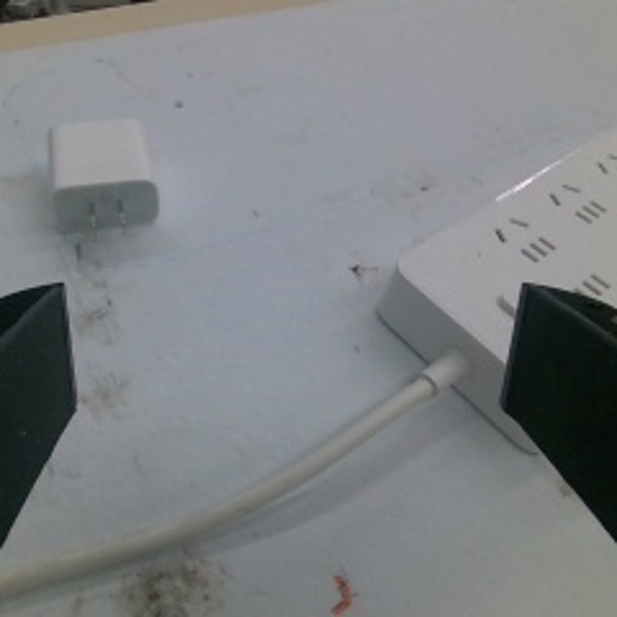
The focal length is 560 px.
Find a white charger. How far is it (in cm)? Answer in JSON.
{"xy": [101, 168], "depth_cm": 24.7}
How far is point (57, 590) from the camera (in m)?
0.167
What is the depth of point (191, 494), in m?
0.188
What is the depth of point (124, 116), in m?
0.318
